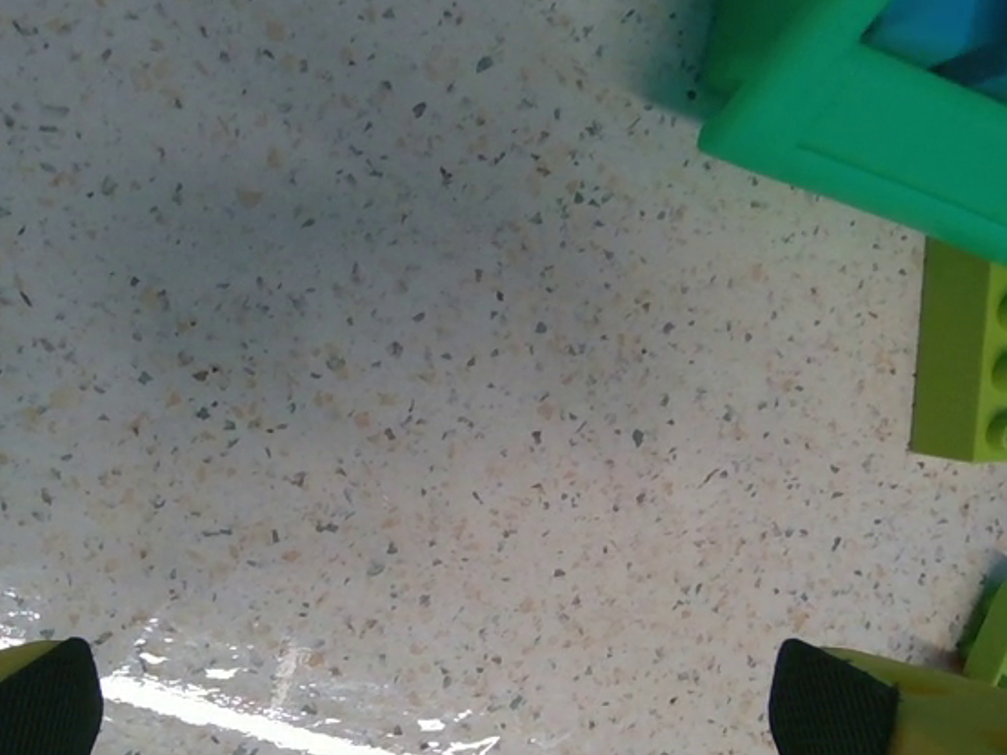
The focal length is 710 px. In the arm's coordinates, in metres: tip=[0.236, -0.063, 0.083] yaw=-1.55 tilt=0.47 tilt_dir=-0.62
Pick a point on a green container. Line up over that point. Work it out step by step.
Green container: pixel (826, 95)
Going straight down, the gripper lands at: (345, 537)
Error right in the image ≈ 0.088 m
Error up in the image ≈ 0.092 m
Image right, in the arm's axes = (cos(yaw), sin(yaw)) = (cos(-1.55), sin(-1.55)) = (0.021, -1.000)
Image up, in the arm's axes = (-sin(yaw), cos(yaw)) = (1.000, 0.021)
Move = error right · image right + error up · image up = 0.088 · (0.021, -1.000) + 0.092 · (1.000, 0.021) = (0.094, -0.086) m
Goal = tip + move = (0.236, -0.063) + (0.094, -0.086) = (0.330, -0.149) m
Distance to move = √(0.094² + (-0.086)²) = 0.127 m
Lined up before moving (within 0.02 m)? 0.127 ≥ 0.02, so no
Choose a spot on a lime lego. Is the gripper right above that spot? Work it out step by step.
Lime lego: pixel (962, 359)
Going straight down, the gripper lands at: (345, 537)
Error right in the image ≈ 0.165 m
Error up in the image ≈ 0.041 m
Image right, in the arm's axes = (cos(yaw), sin(yaw)) = (cos(-1.55), sin(-1.55)) = (0.021, -1.000)
Image up, in the arm's axes = (-sin(yaw), cos(yaw)) = (1.000, 0.021)
Move = error right · image right + error up · image up = 0.165 · (0.021, -1.000) + 0.041 · (1.000, 0.021) = (0.044, -0.164) m
Goal = tip + move = (0.236, -0.063) + (0.044, -0.164) = (0.280, -0.227) m
Distance to move = √(0.044² + (-0.164)²) = 0.170 m
Lined up (within 0.02 m)? 0.170 ≥ 0.02, so no
